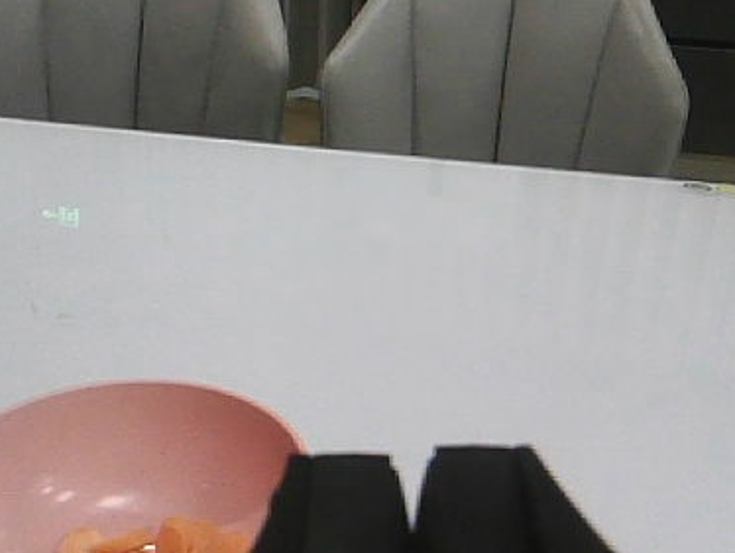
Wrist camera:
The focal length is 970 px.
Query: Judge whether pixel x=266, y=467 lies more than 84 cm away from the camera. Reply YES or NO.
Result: NO
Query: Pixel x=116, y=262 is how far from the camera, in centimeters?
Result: ~66.8 cm
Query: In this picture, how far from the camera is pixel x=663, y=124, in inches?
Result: ~48.1 in
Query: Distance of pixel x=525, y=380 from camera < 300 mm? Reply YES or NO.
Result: NO
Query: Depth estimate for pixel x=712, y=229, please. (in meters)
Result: ~0.801 m
